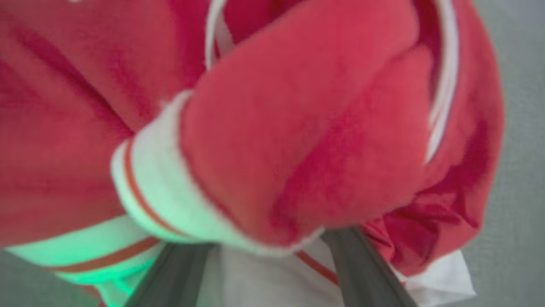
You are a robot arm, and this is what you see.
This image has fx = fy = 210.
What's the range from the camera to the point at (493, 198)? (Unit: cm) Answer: Roughly 13.8 cm.
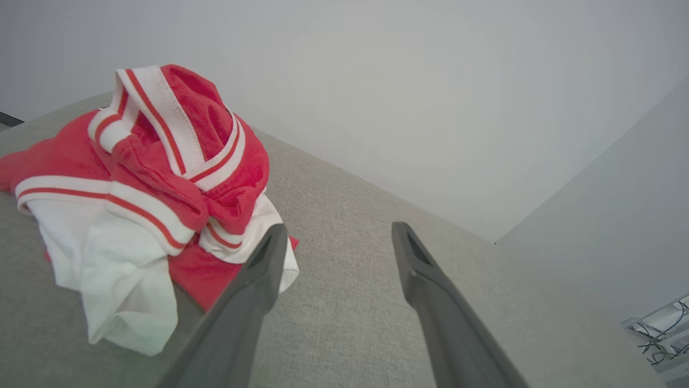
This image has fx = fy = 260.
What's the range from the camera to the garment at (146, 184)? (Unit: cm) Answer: Roughly 14.6 cm.
